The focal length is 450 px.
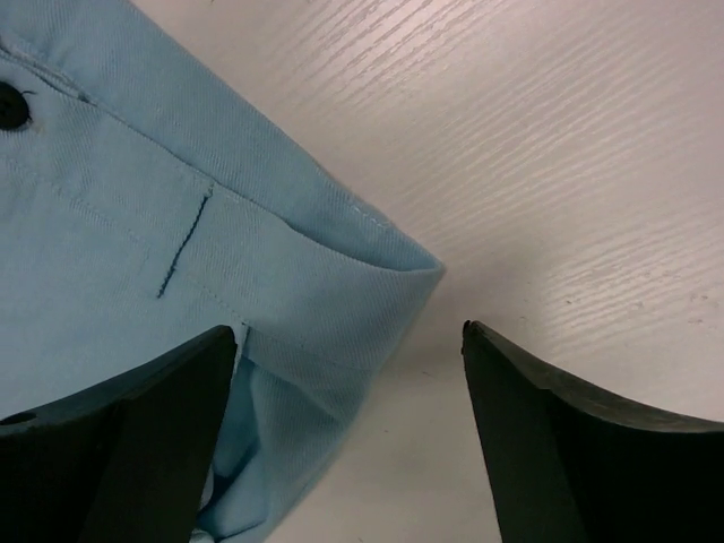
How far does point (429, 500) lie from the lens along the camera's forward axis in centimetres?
19.5

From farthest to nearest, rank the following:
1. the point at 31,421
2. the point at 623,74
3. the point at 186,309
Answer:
the point at 186,309 > the point at 623,74 > the point at 31,421

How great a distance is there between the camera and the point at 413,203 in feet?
0.521

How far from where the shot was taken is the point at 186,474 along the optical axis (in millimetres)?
106

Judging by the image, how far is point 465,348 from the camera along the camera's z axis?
0.146 metres

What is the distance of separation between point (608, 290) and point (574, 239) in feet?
0.070

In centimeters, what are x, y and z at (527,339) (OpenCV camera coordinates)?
(6.0, 2.4, 16.3)

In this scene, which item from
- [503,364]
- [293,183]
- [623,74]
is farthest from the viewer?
[293,183]

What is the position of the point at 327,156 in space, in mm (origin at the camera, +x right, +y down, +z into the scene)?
(-13, -43, 161)

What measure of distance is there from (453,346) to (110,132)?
0.158 metres

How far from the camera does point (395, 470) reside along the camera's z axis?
194mm

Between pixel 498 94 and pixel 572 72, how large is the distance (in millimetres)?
22

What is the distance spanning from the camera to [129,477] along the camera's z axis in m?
0.081

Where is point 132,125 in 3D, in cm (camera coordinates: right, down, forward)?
(-9.0, -5.8, 17.3)

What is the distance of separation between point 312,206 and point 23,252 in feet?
0.468

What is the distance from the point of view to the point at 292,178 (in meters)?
0.161

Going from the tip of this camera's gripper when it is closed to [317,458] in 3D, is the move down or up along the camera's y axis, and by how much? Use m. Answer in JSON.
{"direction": "down", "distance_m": 0.061}

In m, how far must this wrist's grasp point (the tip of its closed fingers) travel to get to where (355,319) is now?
0.019

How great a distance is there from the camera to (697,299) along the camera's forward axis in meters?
0.146

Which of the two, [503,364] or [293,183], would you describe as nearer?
[503,364]

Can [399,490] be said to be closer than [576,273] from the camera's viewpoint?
No

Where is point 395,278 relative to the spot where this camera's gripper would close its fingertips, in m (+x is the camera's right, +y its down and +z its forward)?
(0.016, -0.018, 0.010)

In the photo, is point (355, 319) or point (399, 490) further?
point (399, 490)

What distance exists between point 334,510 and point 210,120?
180 mm

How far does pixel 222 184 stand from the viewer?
0.169m

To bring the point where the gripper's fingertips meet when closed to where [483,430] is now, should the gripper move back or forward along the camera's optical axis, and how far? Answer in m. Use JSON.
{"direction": "back", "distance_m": 0.026}

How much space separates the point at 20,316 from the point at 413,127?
0.204 meters
